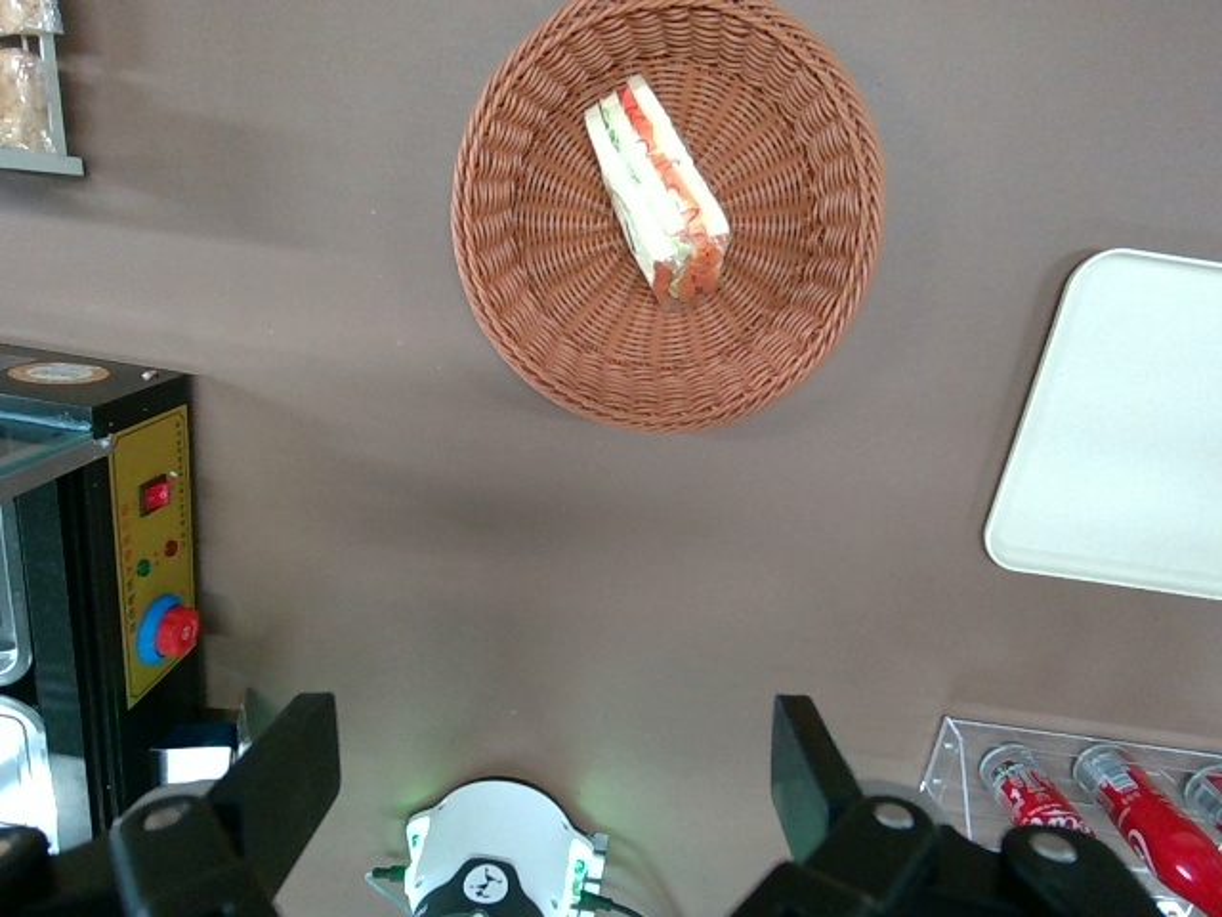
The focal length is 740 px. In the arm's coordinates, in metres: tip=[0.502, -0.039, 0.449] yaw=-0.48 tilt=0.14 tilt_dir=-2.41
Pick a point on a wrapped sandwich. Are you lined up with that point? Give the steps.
Wrapped sandwich: at (655, 186)
Where the gripper would land: (624, 372)
Offset right in the image ≈ 0.023 m
Offset up in the image ≈ 0.131 m
Image right, in the arm's axes = (cos(yaw), sin(yaw)) = (cos(-0.48), sin(-0.48)) = (0.887, -0.462)
Image up, in the arm's axes = (-sin(yaw), cos(yaw)) = (0.462, 0.887)
Move = offset right × image right + offset up × image up = 0.023 × (0.887, -0.462) + 0.131 × (0.462, 0.887) = (0.081, 0.106) m
Target = tip + move = (0.502, -0.039) + (0.081, 0.106) = (0.583, 0.067) m
Distance to move = √(0.081² + 0.106²) = 0.133 m
Lined up (within 0.02 m)? 0.133 ≥ 0.02, so no
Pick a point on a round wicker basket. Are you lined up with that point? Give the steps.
Round wicker basket: at (535, 289)
Where the gripper would land: (624, 372)
Offset right in the image ≈ -0.066 m
Offset up in the image ≈ 0.064 m
Image right, in the arm's axes = (cos(yaw), sin(yaw)) = (cos(-0.48), sin(-0.48)) = (0.887, -0.462)
Image up, in the arm's axes = (-sin(yaw), cos(yaw)) = (0.462, 0.887)
Move = offset right × image right + offset up × image up = -0.066 × (0.887, -0.462) + 0.064 × (0.462, 0.887) = (-0.029, 0.087) m
Target = tip + move = (0.502, -0.039) + (-0.029, 0.087) = (0.473, 0.048) m
Distance to move = √((-0.029)² + 0.087²) = 0.092 m
Lined up (within 0.02 m)? 0.092 ≥ 0.02, so no
